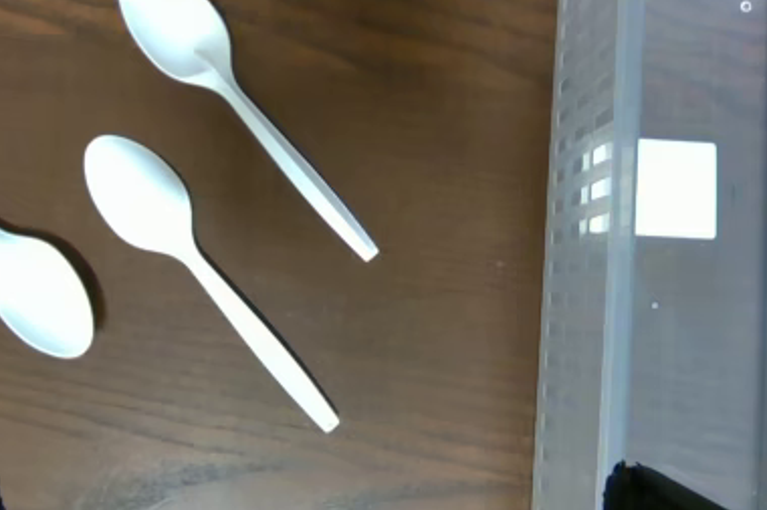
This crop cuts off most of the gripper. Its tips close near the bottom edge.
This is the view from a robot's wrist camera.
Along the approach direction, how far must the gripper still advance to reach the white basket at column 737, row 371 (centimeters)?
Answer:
17.8 centimeters
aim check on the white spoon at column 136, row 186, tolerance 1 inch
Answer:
nope
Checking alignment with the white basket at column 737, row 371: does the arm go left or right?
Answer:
right
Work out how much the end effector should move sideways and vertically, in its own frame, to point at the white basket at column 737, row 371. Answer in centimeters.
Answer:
right by 20.4 centimeters; down by 10.2 centimeters
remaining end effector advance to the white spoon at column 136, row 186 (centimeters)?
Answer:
21.1 centimeters
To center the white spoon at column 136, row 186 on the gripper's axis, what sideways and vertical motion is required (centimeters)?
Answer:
left by 7.2 centimeters; down by 2.4 centimeters
